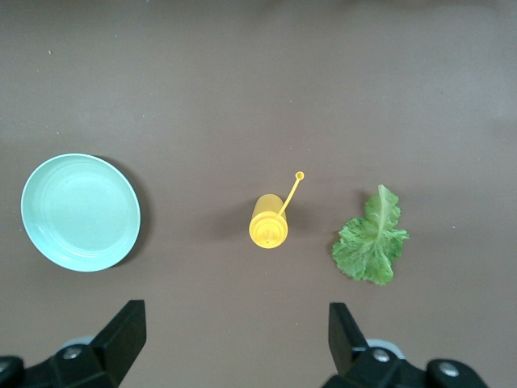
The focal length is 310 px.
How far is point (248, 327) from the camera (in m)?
0.562
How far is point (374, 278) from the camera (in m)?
0.529
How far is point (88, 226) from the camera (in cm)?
53.3
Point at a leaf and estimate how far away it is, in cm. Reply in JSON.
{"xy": [371, 238], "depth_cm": 50.8}
